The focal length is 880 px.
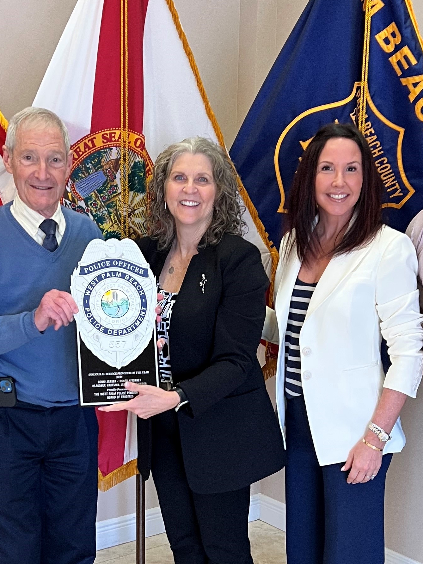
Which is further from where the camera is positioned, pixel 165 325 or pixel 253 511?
pixel 253 511

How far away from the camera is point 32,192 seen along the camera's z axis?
2.27m

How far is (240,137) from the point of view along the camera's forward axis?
10.4ft

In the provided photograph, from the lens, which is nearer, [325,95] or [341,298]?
[341,298]

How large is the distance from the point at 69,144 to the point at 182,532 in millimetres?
1242

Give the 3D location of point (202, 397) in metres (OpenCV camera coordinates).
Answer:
(-0.02, 0.29, 2.21)

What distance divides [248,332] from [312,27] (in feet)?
4.07

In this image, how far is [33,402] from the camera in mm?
2270

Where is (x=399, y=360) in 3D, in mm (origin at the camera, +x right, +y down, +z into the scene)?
(480, 204, 2259)

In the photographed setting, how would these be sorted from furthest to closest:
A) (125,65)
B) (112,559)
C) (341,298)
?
1. (112,559)
2. (125,65)
3. (341,298)

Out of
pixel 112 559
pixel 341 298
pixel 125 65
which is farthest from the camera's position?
pixel 112 559

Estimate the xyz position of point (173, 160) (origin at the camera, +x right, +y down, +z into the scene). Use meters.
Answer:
(-0.10, -0.31, 2.34)

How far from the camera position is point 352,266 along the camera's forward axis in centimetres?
228

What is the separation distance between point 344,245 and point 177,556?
98cm

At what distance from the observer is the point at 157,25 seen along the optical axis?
10.1 feet

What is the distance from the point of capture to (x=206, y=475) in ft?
7.42

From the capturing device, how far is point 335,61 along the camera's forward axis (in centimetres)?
300

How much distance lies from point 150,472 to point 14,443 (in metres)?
0.48

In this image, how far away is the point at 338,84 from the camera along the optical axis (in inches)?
118

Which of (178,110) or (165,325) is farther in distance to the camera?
(178,110)

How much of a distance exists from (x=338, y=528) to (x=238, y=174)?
4.45 feet

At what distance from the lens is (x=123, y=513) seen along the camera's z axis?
370 cm

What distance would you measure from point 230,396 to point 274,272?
0.69 meters
